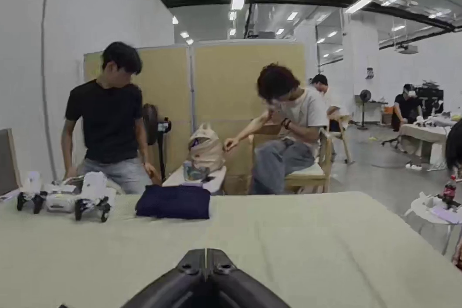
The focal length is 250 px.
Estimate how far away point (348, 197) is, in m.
1.038
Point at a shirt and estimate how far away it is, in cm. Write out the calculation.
Position in the image: (111, 112)
Opposite edges: (98, 162), (106, 88)
Apparent span = √((106 - 98)² + (162 - 88)²) = 74 px
Real span ≈ 43.7 cm
Depth = focal length × real span / apparent span = 250 × 43.7 / 74 = 147.6 cm
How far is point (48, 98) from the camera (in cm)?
164.5
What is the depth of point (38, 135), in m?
1.539
